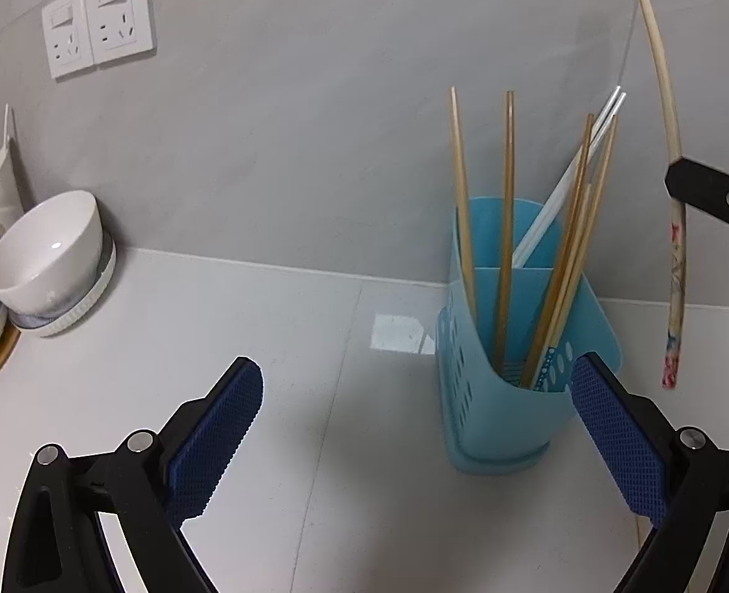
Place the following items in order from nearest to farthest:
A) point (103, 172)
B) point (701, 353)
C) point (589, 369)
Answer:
point (589, 369) < point (701, 353) < point (103, 172)

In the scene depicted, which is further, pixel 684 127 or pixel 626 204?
pixel 626 204

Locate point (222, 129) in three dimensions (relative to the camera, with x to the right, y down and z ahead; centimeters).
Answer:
(-13.0, -14.3, 30.4)

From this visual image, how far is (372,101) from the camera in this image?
0.265 m

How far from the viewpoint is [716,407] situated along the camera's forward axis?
0.836 ft

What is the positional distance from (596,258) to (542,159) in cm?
12.8

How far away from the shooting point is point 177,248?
42.5cm

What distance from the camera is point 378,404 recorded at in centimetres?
30.3

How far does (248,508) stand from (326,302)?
20.8 centimetres

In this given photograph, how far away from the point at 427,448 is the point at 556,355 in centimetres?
11.9

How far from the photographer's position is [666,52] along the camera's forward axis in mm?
175

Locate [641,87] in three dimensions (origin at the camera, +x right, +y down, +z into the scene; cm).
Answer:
(20.7, -15.5, 20.3)

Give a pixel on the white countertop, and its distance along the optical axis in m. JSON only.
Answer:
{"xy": [106, 397], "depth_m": 0.301}

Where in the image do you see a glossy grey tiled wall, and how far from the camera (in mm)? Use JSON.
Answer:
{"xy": [325, 65], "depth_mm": 249}

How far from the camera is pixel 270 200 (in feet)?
1.154

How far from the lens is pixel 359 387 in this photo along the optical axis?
0.315 m

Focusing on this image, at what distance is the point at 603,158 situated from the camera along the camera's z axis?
0.202 metres

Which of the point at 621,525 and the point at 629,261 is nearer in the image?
the point at 621,525

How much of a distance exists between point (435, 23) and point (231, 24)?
0.518ft
